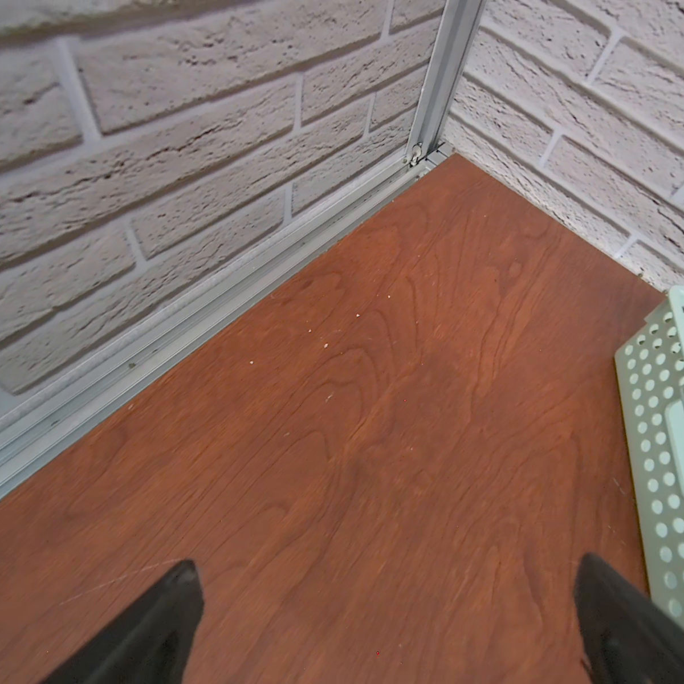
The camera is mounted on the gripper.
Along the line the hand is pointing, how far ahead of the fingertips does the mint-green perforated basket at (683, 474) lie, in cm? 13.0
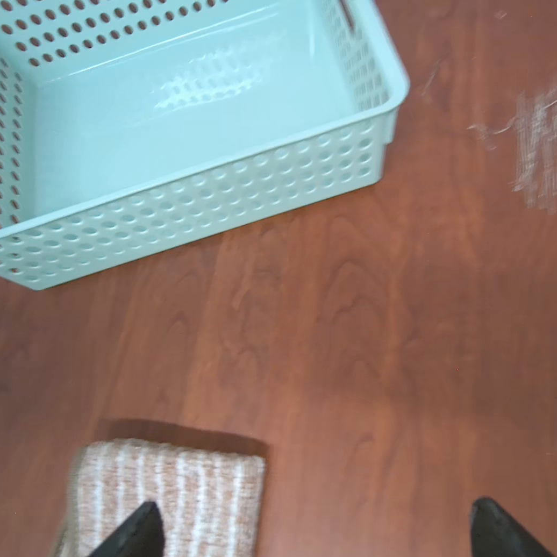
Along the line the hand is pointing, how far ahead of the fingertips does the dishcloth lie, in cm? 10.5
